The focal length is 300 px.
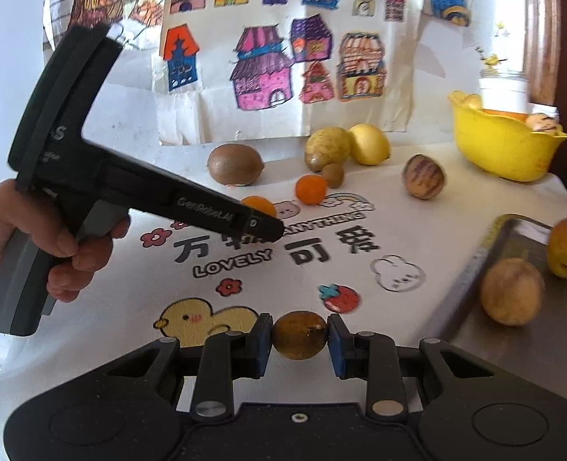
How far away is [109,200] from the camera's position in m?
0.123

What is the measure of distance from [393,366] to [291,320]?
0.187ft

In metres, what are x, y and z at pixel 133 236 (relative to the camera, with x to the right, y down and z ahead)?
(-0.148, 0.004, 0.272)

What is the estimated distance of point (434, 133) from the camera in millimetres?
459

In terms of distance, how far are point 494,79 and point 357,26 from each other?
20.6 cm

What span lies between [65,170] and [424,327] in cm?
20.9

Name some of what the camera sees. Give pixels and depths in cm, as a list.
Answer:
- small brown-yellow fruit [299,334]: 11.7 cm
- metal tray [539,354]: 13.4 cm

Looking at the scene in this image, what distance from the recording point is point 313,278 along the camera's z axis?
0.713 feet

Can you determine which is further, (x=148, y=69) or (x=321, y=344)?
(x=148, y=69)

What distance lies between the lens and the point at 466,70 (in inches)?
15.92

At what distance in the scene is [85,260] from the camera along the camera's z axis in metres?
0.148

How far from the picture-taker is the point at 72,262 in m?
0.148

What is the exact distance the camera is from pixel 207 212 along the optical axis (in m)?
0.148

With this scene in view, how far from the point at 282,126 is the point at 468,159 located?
0.925 feet

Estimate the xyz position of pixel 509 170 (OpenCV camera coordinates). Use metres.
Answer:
(0.314, -0.090, 0.332)

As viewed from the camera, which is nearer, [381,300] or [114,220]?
[114,220]

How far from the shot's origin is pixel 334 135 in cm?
34.8

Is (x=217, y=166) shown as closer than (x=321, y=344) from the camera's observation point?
No
